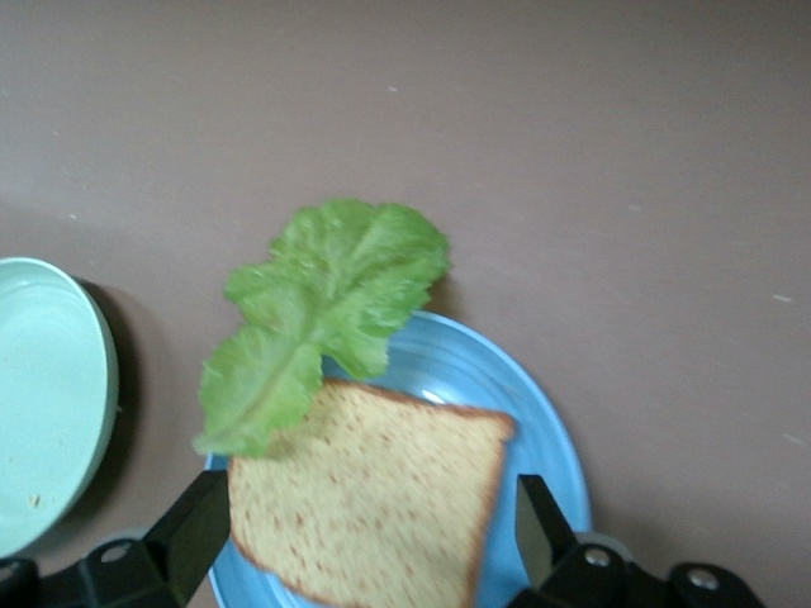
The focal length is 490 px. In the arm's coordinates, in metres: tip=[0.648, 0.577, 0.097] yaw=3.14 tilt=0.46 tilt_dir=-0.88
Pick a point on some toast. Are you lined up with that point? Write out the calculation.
Toast: at (368, 508)
Where the gripper would land: (430, 466)
Offset right in the image ≈ -0.031 m
Offset up in the image ≈ -0.019 m
Image right, in the arm's axes = (cos(yaw), sin(yaw)) = (cos(3.14), sin(3.14)) = (-1.000, 0.002)
Image up, in the arm's axes = (-sin(yaw), cos(yaw)) = (-0.002, -1.000)
Move = offset right * image right + offset up * image up = -0.031 * (-1.000, 0.002) + (-0.019) * (-0.002, -1.000) = (0.031, 0.019) m
Goal = tip + move = (0.648, 0.577) + (0.031, 0.019) = (0.679, 0.596) m
Length of the move = sqrt(0.031^2 + 0.019^2) = 0.036 m
Lined up (within 0.02 m)? 0.036 >= 0.02, so no
